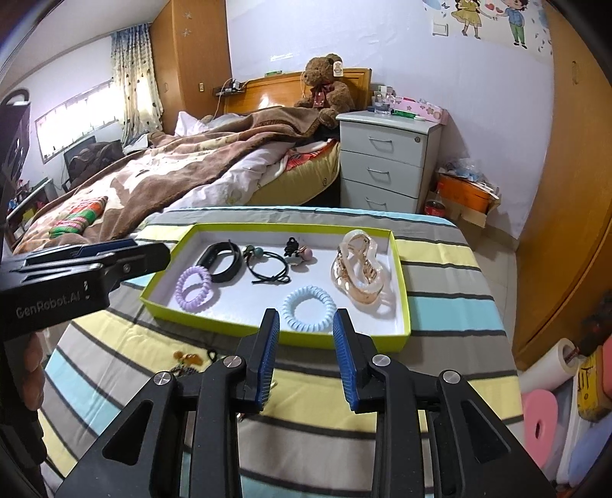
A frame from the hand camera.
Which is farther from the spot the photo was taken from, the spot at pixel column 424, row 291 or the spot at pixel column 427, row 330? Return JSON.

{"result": "spot at pixel column 424, row 291"}

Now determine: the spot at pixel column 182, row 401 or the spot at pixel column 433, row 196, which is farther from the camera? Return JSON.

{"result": "spot at pixel column 433, row 196"}

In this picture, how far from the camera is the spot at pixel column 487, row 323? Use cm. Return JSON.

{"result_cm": 19.8}

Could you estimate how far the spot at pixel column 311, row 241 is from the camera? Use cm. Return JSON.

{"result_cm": 31.0}

